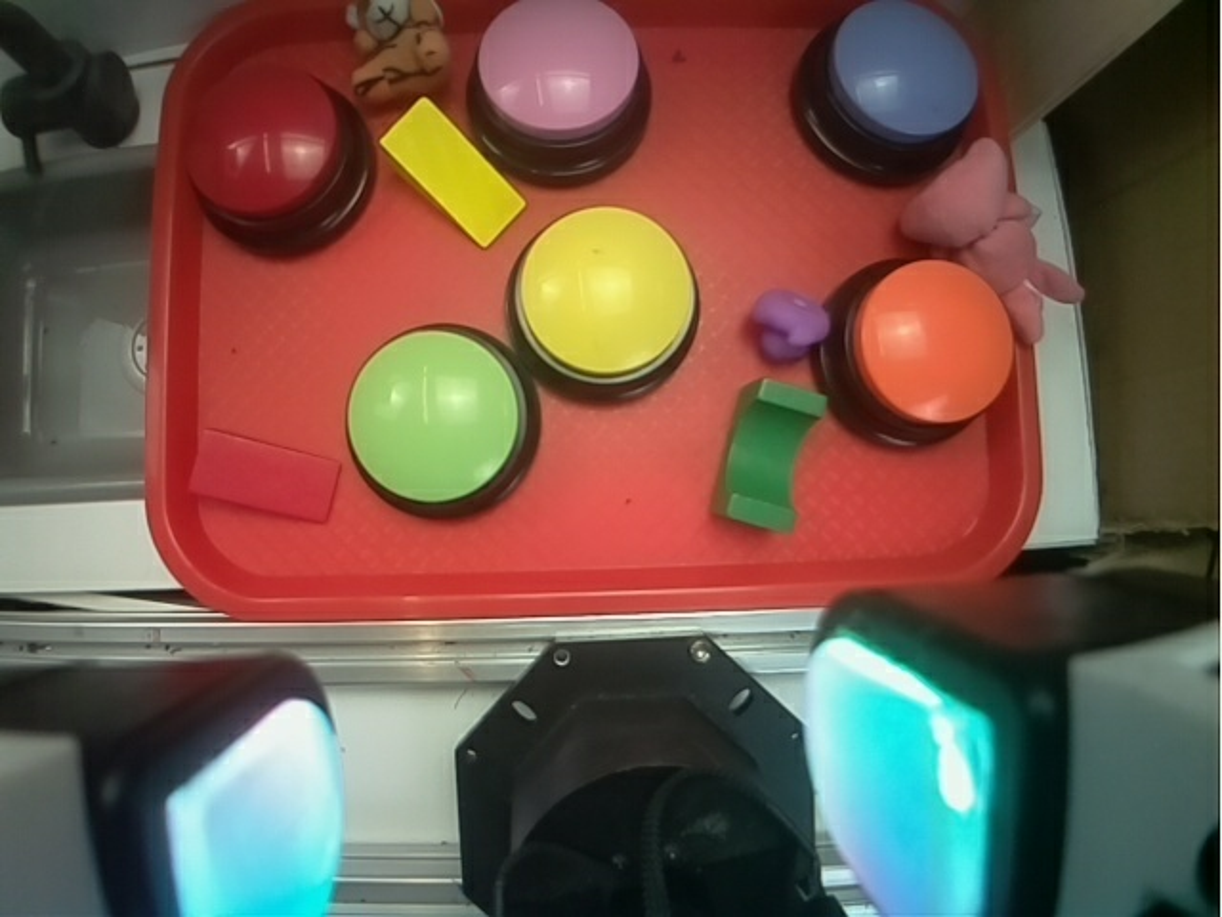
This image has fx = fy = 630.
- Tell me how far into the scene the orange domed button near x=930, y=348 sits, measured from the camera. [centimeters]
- About 25.9 centimeters
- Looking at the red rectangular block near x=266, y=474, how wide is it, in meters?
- About 0.030 meters
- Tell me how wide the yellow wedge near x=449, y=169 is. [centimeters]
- About 3.0 centimeters
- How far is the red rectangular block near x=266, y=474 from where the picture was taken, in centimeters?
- About 28.6 centimeters
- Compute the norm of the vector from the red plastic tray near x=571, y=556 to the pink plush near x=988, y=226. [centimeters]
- About 23.1 centimeters
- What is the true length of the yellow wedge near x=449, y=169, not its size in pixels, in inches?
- About 2.6 inches
